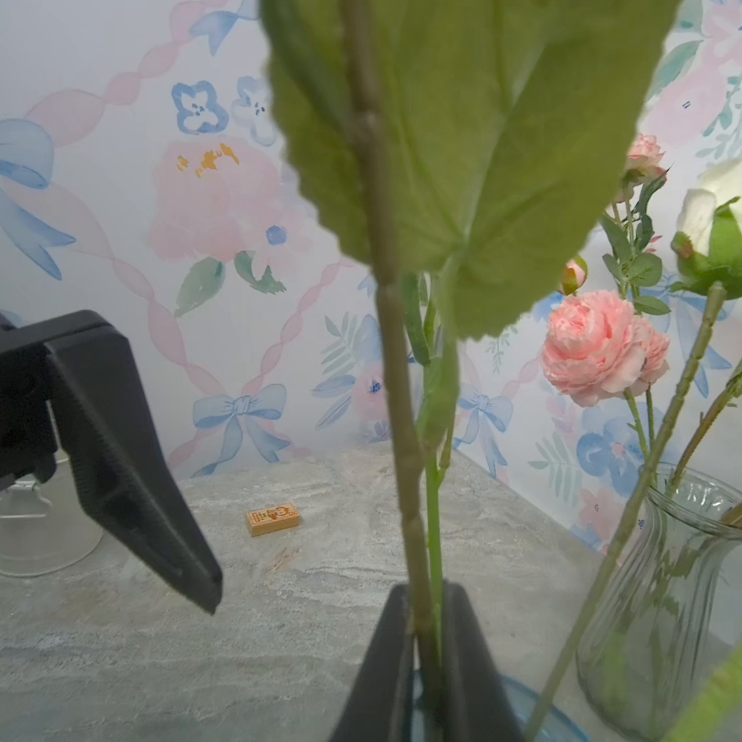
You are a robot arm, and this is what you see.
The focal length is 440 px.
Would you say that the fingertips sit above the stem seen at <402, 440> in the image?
No.

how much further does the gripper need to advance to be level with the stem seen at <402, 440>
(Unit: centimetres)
1.6cm.

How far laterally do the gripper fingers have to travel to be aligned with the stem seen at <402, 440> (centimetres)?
0.8cm to the left.

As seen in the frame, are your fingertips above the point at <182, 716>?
Yes.

